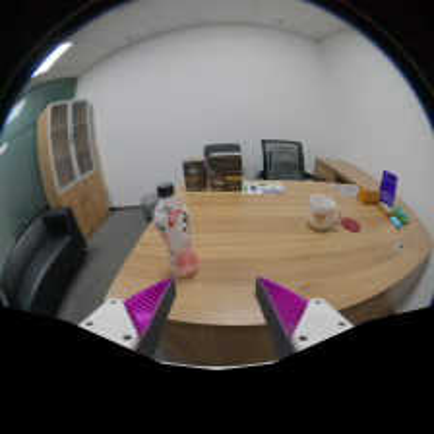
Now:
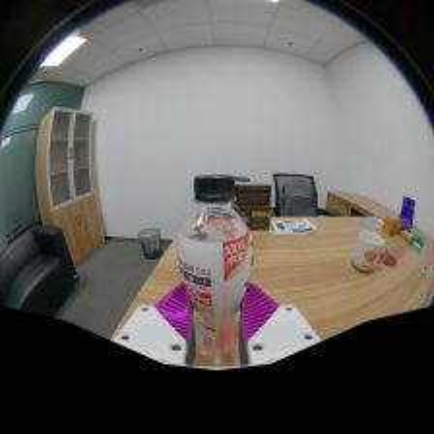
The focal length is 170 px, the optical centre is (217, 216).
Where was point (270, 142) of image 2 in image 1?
[259, 110]
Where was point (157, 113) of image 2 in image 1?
[151, 90]
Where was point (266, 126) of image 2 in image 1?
[255, 96]
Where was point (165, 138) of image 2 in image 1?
[160, 112]
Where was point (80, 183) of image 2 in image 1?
[83, 163]
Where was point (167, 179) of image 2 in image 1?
[164, 148]
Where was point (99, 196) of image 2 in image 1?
[102, 171]
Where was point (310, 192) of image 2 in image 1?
[297, 158]
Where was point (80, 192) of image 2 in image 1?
[83, 171]
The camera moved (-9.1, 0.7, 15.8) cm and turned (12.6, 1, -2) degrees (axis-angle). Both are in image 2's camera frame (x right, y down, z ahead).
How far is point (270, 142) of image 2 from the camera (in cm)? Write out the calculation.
Same point in image 1: (259, 110)
Lens distortion: too large to triangulate
Depth by eye: about 162.8 cm
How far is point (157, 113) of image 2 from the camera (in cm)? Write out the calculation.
Same point in image 1: (151, 90)
Lens distortion: too large to triangulate
Depth by eye: about 158.2 cm
